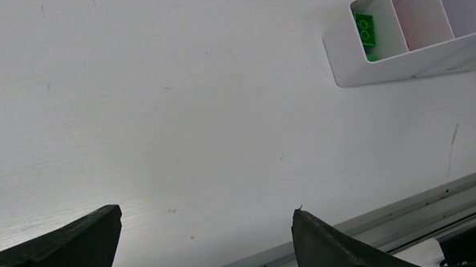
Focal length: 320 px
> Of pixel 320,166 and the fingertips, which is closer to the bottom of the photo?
The fingertips.
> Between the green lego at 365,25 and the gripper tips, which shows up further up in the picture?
The green lego at 365,25.
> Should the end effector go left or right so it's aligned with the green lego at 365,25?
Right.
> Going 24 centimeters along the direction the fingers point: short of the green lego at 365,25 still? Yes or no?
Yes.
